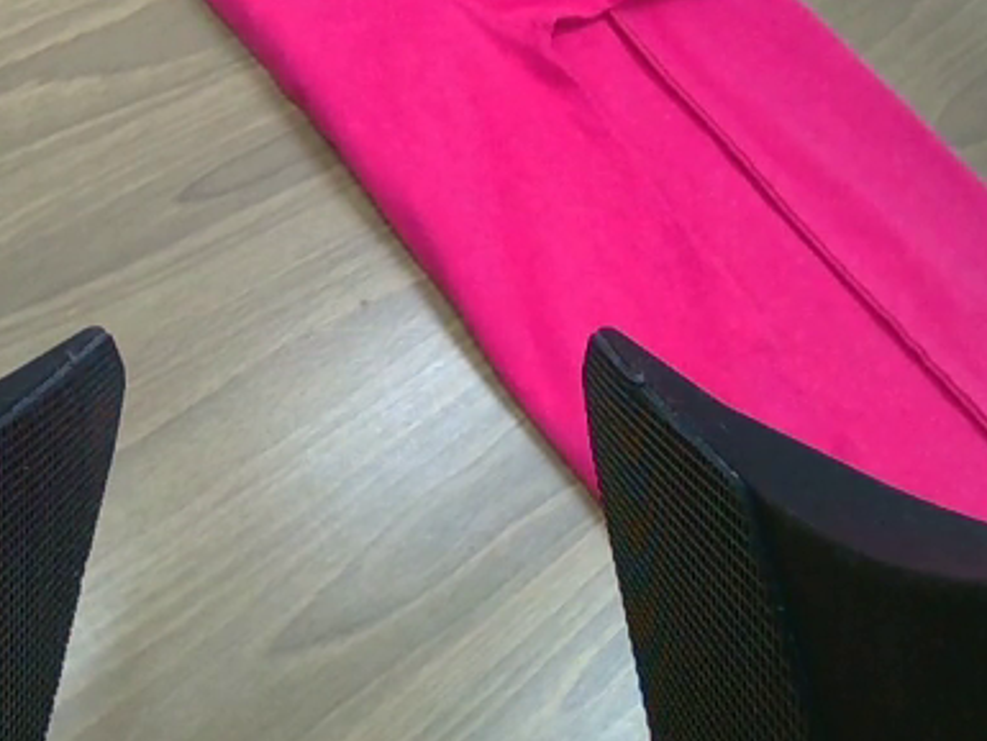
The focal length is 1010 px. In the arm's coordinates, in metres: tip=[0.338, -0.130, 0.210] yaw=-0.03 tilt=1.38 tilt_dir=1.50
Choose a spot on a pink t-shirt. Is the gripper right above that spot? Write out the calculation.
Pink t-shirt: pixel (606, 129)
Spot straight below the gripper: (234, 575)
Error right in the picture ≈ 0.141 m
Error up in the picture ≈ 0.181 m
Picture right, in the arm's axes = (cos(yaw), sin(yaw)) = (cos(-0.03), sin(-0.03)) = (1.000, -0.030)
Picture up, in the arm's axes = (-sin(yaw), cos(yaw)) = (0.030, 1.000)
Move = error right × picture right + error up × picture up = 0.141 × (1.000, -0.030) + 0.181 × (0.030, 1.000) = (0.146, 0.177) m
Goal = tip + move = (0.338, -0.130) + (0.146, 0.177) = (0.484, 0.047) m
Distance to move = √(0.146² + 0.177²) = 0.229 m
Lined up (within 0.02 m)? 0.229 ≥ 0.02, so no
